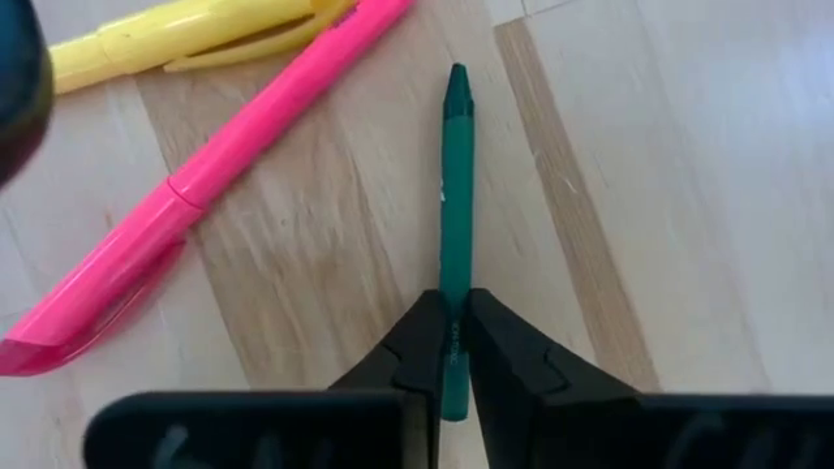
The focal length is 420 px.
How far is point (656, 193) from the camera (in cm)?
10.2
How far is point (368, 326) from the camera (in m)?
0.10
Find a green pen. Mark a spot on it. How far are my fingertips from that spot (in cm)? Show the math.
Where the fingertips would meet: at (459, 312), depth ≈ 11.0 cm
Green pen: at (459, 104), depth ≈ 9.5 cm
Forward = object depth - fingertip depth = 9.5 - 11.0 = -1.5 cm
Right of the fingertips ≈ -0.1 cm
Down from the fingertips ≈ -4.9 cm
Straight-line distance = √(forward² + right² + down²) = √((-1.5)² + (-0.1)² + (-4.9)²) = 5.1 cm
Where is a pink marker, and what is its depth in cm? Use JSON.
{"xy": [80, 314], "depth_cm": 9.8}
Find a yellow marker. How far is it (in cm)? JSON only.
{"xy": [166, 37], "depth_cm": 9.3}
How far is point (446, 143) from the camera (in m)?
0.10
